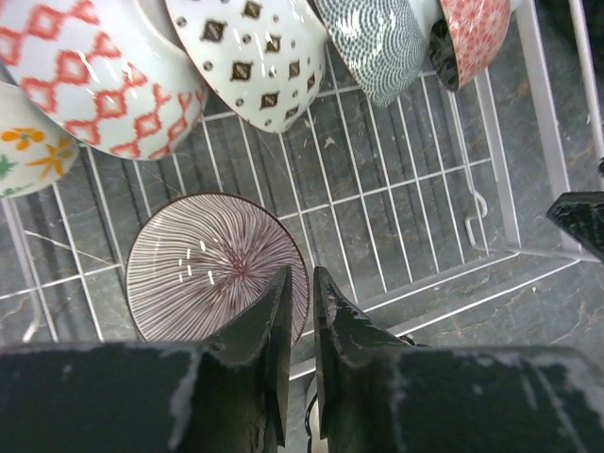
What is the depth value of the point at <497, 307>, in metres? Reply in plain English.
The camera is separated from the point at <497, 307> by 0.387 m.
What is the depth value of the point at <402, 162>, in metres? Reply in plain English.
The camera is separated from the point at <402, 162> by 0.355 m.
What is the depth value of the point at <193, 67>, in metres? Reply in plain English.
The camera is separated from the point at <193, 67> by 0.198 m.
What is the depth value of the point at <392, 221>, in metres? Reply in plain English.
The camera is separated from the point at <392, 221> by 0.352 m.
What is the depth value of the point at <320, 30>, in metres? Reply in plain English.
The camera is separated from the point at <320, 30> by 0.204 m.
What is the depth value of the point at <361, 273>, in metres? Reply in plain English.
The camera is separated from the point at <361, 273> by 0.345 m.
